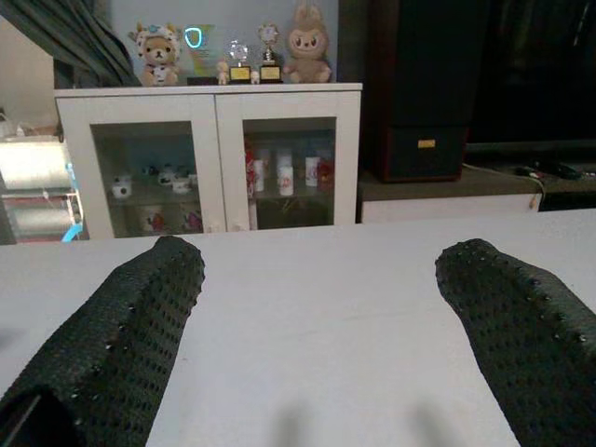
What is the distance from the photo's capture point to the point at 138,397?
0.069 metres

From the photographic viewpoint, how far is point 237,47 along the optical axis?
103.2cm

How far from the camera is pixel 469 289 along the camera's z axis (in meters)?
0.093

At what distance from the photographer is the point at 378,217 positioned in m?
0.958

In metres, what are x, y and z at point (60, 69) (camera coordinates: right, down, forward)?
(-0.646, -0.403, 1.030)

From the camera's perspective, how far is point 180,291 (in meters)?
0.089

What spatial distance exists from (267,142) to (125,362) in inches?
34.75

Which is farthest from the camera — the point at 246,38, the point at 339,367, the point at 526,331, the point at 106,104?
the point at 246,38

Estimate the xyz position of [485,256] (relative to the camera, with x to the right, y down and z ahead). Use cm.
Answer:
(4.4, 0.9, 8.9)

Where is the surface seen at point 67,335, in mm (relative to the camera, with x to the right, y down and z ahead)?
(-38, 20, 63)

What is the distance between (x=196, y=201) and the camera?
3.121 feet

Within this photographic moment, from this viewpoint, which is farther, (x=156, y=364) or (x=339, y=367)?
(x=339, y=367)

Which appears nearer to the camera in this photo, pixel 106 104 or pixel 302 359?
pixel 302 359

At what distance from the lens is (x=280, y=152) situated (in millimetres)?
931

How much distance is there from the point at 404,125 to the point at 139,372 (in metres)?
0.940

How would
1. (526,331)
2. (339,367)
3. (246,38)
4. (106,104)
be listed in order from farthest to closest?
(246,38) → (106,104) → (339,367) → (526,331)

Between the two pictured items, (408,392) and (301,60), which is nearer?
(408,392)

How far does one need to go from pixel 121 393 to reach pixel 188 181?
0.914 m

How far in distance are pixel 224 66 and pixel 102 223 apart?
517 mm

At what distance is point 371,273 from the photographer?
38.4 centimetres

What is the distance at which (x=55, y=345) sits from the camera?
2.43 inches

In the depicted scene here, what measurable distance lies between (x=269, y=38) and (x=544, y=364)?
3.625 feet

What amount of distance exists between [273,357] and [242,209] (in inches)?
27.55
